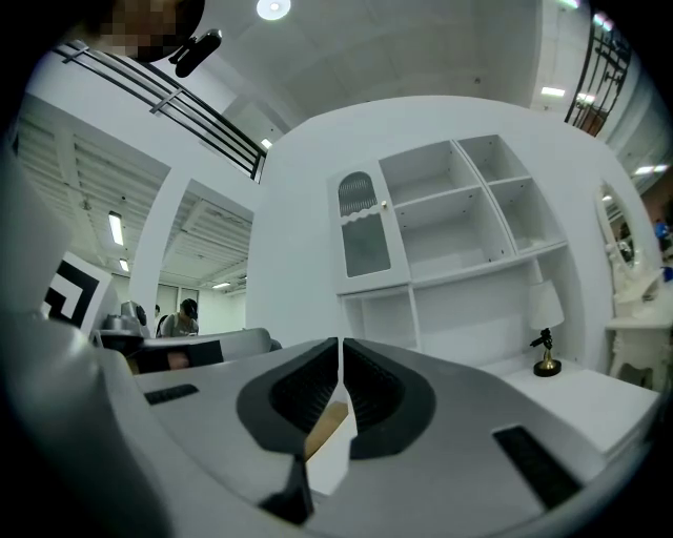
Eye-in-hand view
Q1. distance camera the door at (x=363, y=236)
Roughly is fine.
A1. Somewhere near 66 centimetres.

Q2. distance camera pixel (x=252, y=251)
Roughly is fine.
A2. Somewhere near 151 centimetres.

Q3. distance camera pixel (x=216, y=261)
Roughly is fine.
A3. Somewhere near 348 centimetres.

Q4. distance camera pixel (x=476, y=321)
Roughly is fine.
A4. Somewhere near 58 centimetres.

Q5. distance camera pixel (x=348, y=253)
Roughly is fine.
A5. Somewhere near 67 centimetres.

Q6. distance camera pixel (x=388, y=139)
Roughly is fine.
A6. Somewhere near 104 centimetres.

